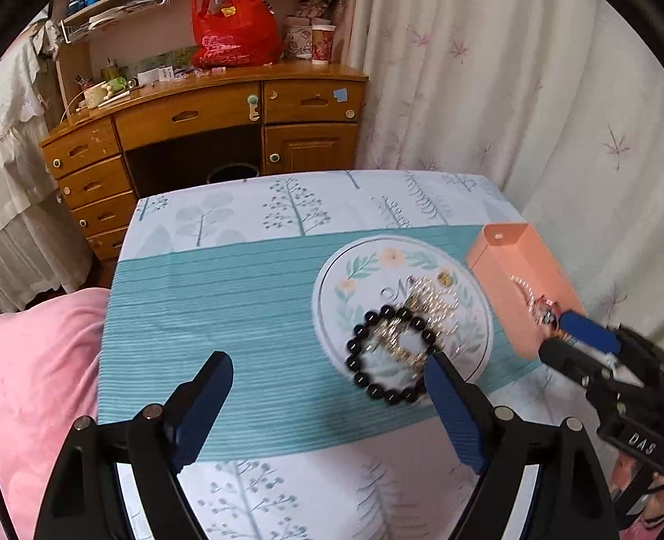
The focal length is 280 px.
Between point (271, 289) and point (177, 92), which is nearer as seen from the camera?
point (271, 289)

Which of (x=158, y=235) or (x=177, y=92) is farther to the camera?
(x=177, y=92)

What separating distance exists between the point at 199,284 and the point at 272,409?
0.150 meters

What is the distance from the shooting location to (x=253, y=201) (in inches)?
14.03

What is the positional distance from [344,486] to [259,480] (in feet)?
0.216

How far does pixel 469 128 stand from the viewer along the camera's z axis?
1.762ft

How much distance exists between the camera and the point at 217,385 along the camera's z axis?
0.302 ft

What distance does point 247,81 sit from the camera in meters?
0.654

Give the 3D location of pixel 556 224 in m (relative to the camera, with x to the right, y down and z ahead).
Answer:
(0.392, -0.085, 0.359)

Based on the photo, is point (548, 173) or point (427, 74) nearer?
point (548, 173)

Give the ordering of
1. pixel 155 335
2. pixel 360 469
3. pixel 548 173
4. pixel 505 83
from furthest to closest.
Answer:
pixel 505 83 > pixel 548 173 > pixel 155 335 > pixel 360 469

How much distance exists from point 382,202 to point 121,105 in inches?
32.82

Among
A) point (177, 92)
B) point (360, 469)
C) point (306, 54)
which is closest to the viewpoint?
point (360, 469)

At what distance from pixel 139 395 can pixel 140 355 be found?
0.041 m

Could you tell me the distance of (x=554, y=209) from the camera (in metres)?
0.357

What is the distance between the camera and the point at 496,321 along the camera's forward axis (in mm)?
275

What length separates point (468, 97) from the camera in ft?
1.617

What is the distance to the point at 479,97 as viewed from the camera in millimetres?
468

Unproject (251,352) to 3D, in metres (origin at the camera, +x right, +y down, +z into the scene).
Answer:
(-0.071, 0.073, 0.228)

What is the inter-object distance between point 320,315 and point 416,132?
1.903 feet

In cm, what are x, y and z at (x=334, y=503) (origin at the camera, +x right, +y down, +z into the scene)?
(0.3, 17.6, 15.4)

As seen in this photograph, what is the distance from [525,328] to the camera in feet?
0.773

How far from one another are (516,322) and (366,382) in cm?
18.1
